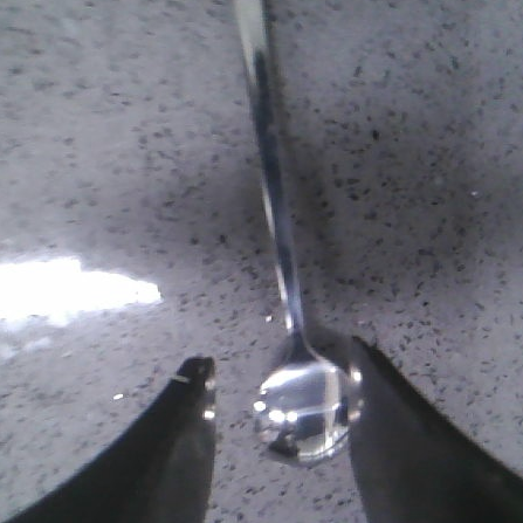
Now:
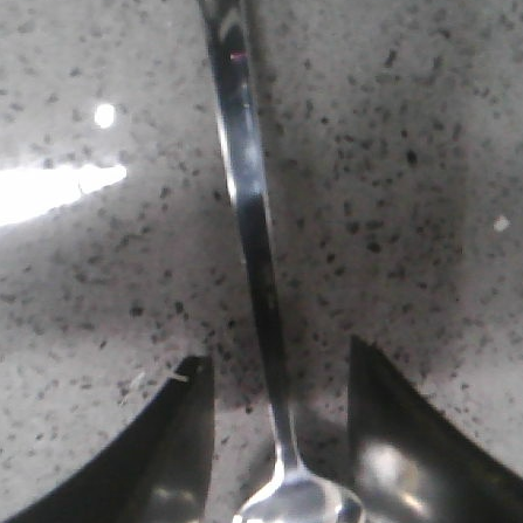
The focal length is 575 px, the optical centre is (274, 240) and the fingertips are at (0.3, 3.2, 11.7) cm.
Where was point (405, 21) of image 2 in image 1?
[365, 48]
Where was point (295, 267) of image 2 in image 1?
[300, 210]
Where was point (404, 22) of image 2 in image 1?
[365, 48]
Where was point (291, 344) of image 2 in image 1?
[298, 269]
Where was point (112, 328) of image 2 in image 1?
[178, 253]
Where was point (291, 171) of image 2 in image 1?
[296, 144]
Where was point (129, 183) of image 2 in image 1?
[192, 151]
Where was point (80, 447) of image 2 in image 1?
[151, 345]
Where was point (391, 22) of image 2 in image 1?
[357, 49]
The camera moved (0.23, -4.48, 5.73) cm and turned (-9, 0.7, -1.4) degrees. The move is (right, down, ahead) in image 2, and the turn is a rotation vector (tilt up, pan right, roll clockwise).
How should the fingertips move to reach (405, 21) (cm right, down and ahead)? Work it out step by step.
Match in image 1: (365, 48)
Lens distortion: small
Without the rotation = (365, 48) rotated by (9, -0.7, 1.4) degrees = (370, -56)
Shift in y = -56 − 21 = -77 px
Pixels from centre = -56 − 240 = -296 px
Depth = (focal length × move down − pixels from centre × move ahead) / shift = (575 × (-4.48) − (-296) × 5.73) / (-77) = (-2576 − (-1696.08)) / (-77) = -879.92 / (-77) = 11.4 cm
Right of the camera = (x − centre x) × depth / focal length = (405 − 274) × 11.4 / 575 = 2.6 cm
Down from the camera = (y − centre y) × depth / focal length = (21 − 240) × 11.4 / 575 = -4.3 cm
Offset = (right, down, depth) − fingertips = (2.6, -4.3, 11.4) − (0.3, 3.2, 11.7) = (2.3, -7.5, -0.3) cm
Would closing now pinch that exact spot? no
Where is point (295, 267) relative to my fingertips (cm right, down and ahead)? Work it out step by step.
Match in image 1: (300, 210)
Lens distortion: small
Without the rotation = (300, 210) rotated by (9, -0.7, 1.4) degrees = (295, 119)
Shift in y = 119 − 267 = -148 px
Pixels from centre = 119 − 240 = -121 px
Depth = (focal length × move down − pixels from centre × move ahead) / shift = (575 × (-4.48) − (-121) × 5.73) / (-148) = (-2576 − (-693.33)) / (-148) = -1882.67 / (-148) = 12.7 cm
Right of the camera = (x − centre x) × depth / focal length = (295 − 274) × 12.7 / 575 = 0.5 cm
Down from the camera = (y − centre y) × depth / focal length = (267 − 240) × 12.7 / 575 = 0.6 cm
Offset = (right, down, depth) − fingertips = (0.5, 0.6, 12.7) − (0.3, 3.2, 11.7) = (0.2, -2.6, 1.0) cm
Would closing now pinch that exact spot? no
